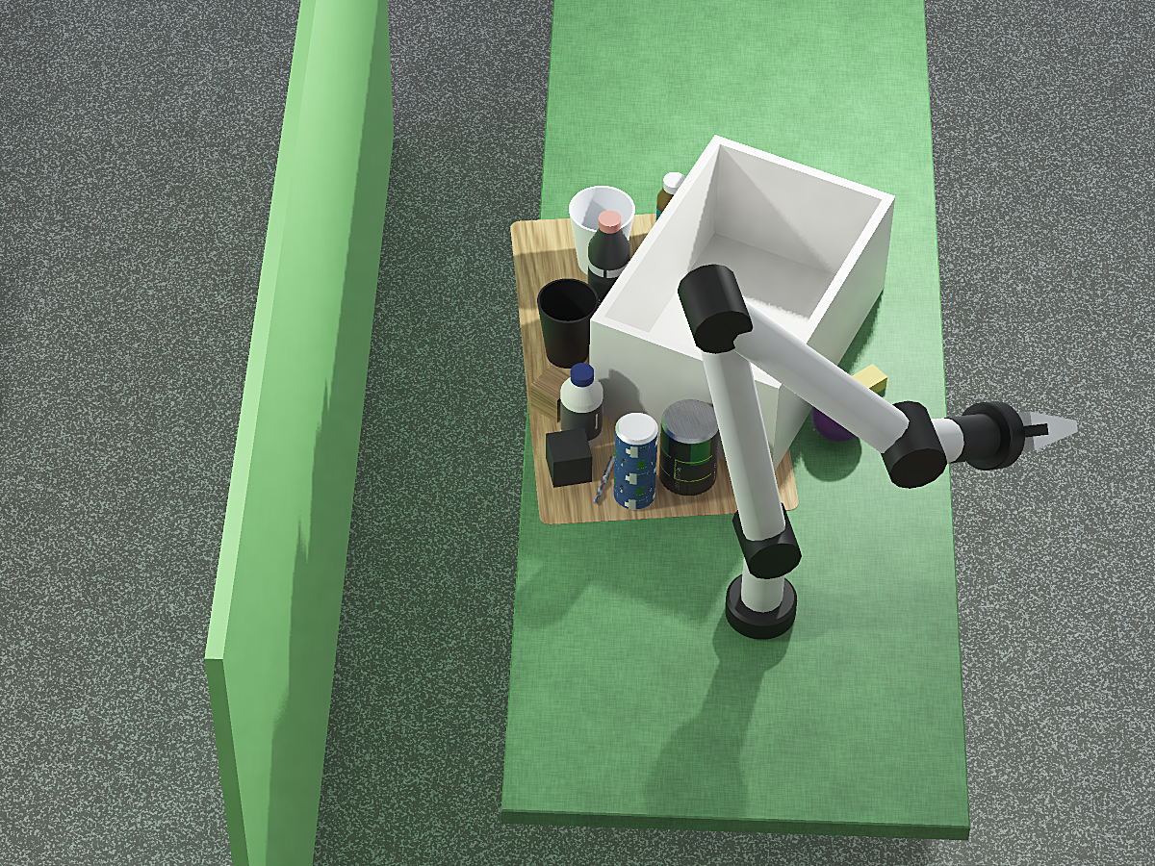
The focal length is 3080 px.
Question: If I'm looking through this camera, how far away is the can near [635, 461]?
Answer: 3.83 m

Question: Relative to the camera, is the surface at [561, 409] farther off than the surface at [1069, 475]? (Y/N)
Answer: N

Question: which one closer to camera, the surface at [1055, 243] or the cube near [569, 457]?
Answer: the cube near [569, 457]

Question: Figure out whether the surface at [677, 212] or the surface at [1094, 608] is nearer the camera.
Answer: the surface at [677, 212]

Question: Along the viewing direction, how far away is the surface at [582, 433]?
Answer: 3.92 m

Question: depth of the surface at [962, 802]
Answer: 3.62 m

